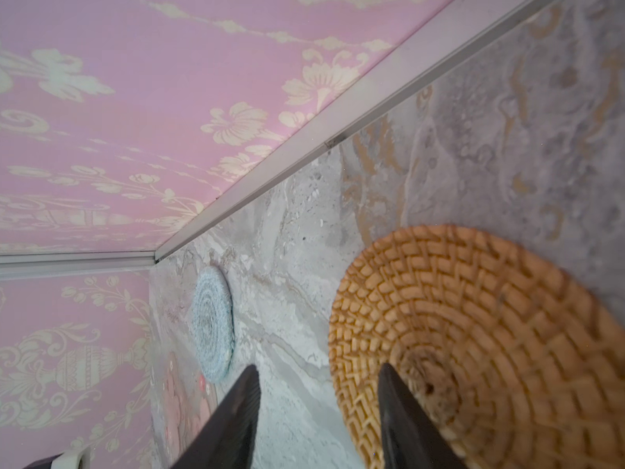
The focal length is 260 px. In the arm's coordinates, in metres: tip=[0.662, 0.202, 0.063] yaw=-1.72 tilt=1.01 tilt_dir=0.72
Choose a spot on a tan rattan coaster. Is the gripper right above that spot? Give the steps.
Tan rattan coaster: pixel (508, 345)
Where the gripper would land: (368, 358)
Offset right in the picture ≈ 0.051 m
Offset up in the picture ≈ 0.017 m
Picture right, in the arm's axes = (cos(yaw), sin(yaw)) = (cos(-1.72), sin(-1.72)) = (-0.149, -0.989)
Picture up, in the arm's axes = (-sin(yaw), cos(yaw)) = (0.989, -0.149)
Move = offset right × picture right + offset up × picture up = 0.051 × (-0.149, -0.989) + 0.017 × (0.989, -0.149) = (0.009, -0.053) m
Goal = tip + move = (0.662, 0.202) + (0.009, -0.053) = (0.671, 0.149) m
Distance to move = √(0.009² + (-0.053)²) = 0.054 m
Lined up (within 0.02 m)? 0.054 ≥ 0.02, so no
